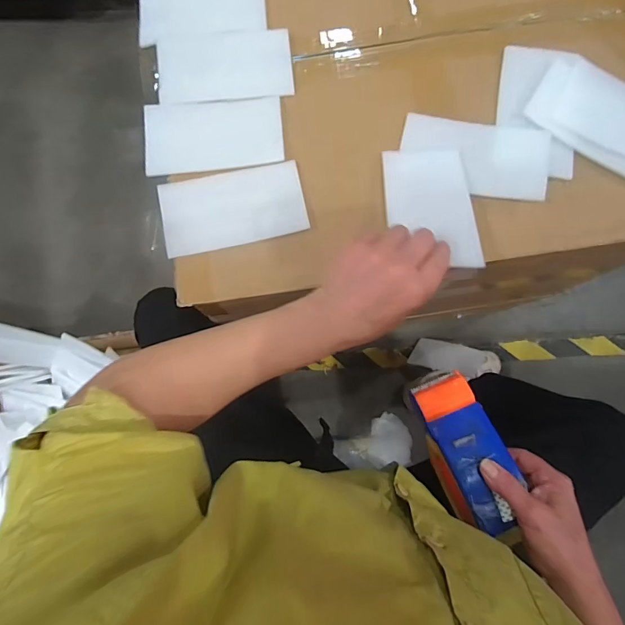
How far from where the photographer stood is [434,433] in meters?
0.401

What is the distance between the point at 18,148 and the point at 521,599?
1.359 meters

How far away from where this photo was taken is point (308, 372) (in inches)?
36.25

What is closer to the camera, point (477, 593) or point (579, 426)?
point (477, 593)

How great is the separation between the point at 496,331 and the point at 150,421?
918mm

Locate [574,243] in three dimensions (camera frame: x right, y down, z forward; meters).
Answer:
(0.257, -0.068, 0.401)

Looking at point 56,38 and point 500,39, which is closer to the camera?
point 500,39

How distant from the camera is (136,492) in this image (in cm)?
22.0

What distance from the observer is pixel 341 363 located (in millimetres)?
932

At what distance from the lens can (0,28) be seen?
50.21 inches

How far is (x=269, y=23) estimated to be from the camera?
460 mm

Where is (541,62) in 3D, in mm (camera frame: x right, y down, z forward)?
(237, -258, 422)

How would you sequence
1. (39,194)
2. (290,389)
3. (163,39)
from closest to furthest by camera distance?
(163,39)
(290,389)
(39,194)

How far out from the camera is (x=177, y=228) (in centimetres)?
40.6

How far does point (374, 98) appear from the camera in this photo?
43.2 centimetres

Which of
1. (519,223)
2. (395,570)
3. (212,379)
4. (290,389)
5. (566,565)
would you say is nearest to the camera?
(395,570)

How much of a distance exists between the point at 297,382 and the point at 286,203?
56.8 centimetres

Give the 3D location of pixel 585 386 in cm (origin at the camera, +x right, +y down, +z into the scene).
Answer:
(63.0, 17.1, 94.3)

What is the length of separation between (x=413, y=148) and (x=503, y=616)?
1.273 feet

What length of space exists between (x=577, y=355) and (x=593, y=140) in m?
0.684

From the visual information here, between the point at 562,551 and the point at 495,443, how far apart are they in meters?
0.094

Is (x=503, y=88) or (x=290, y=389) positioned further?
(x=290, y=389)

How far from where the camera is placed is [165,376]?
0.283 meters
